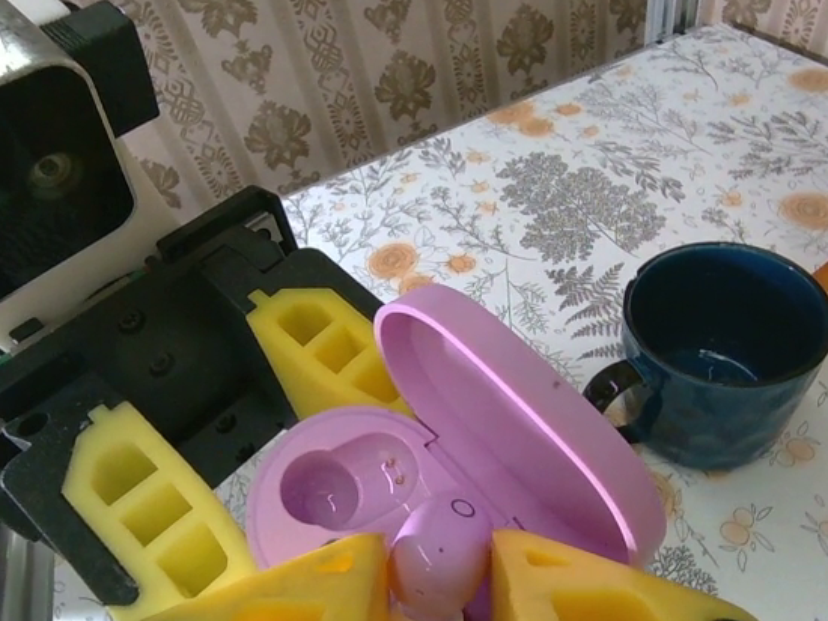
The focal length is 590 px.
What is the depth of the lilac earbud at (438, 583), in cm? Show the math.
Actual span ≈ 1.3 cm
Opposite edges: (389, 565), (472, 596)
Span in the image = √((472 - 389)² + (596 - 565)²) = 89 px
Depth = focal length · actual span / span in the image = 590 · 1.3 / 89 = 8.6 cm
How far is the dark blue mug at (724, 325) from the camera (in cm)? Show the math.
Actual span ≈ 11.3 cm
Opposite edges: (664, 456), (760, 250)
Span in the image = √((760 - 664)² + (456 - 250)²) = 227 px
Depth = focal length · actual span / span in the image = 590 · 11.3 / 227 = 29.4 cm
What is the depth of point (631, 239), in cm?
42.9
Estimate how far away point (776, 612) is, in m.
0.260
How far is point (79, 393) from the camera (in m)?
0.138
